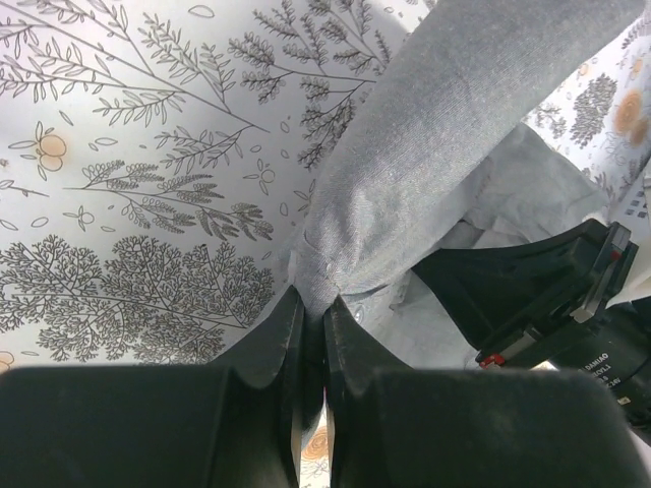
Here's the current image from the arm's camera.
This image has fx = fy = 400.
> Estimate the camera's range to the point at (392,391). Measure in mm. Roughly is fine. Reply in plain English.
39 mm or so.
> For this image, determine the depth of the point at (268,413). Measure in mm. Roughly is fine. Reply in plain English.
57 mm.
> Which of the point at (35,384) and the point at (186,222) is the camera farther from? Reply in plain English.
That would be the point at (186,222).
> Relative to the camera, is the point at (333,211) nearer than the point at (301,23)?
Yes.
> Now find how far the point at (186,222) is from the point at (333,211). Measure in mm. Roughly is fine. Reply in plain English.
Best guess: 114 mm.
